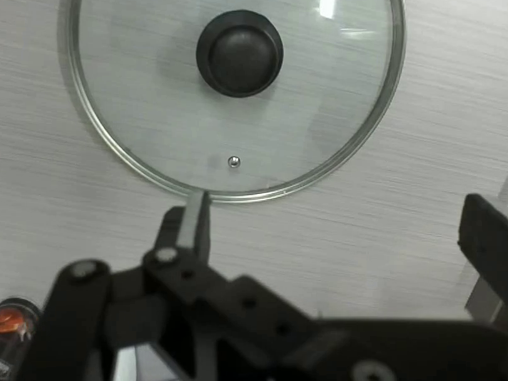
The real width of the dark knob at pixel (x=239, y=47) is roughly 6 cm.
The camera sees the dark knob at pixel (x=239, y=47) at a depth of 29 cm.
